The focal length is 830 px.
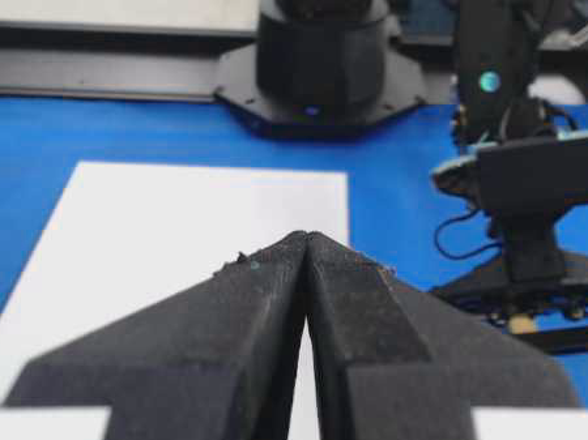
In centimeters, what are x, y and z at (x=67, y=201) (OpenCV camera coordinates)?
(-17.7, -1.4, 65.2)

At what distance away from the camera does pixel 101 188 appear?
669mm

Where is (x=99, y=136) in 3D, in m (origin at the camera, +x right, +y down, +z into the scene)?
(-0.173, -0.075, 0.745)

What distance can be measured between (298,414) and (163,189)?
0.266 metres

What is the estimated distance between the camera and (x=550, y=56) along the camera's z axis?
0.932 m

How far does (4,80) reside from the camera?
0.841 m

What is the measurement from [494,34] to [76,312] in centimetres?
43.3

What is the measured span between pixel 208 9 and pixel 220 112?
2805 mm

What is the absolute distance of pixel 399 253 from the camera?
2.007 feet

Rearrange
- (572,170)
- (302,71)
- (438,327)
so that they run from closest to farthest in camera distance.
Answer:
(438,327) → (572,170) → (302,71)

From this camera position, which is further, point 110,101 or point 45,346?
point 110,101

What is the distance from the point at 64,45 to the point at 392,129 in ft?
1.289

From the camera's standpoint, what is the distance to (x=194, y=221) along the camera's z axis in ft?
2.078

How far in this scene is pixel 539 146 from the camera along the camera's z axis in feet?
1.276

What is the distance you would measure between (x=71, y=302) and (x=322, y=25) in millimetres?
636

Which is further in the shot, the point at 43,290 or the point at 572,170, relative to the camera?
the point at 572,170

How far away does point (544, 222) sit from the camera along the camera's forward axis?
40.7 centimetres

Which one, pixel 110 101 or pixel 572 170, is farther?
pixel 110 101

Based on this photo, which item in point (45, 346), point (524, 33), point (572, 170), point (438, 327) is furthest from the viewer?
point (524, 33)

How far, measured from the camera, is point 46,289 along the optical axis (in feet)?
0.410

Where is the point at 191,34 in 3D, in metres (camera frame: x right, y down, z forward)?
(-0.114, -0.206, 0.928)

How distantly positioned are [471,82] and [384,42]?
279 mm

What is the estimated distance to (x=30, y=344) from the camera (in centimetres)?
11.4
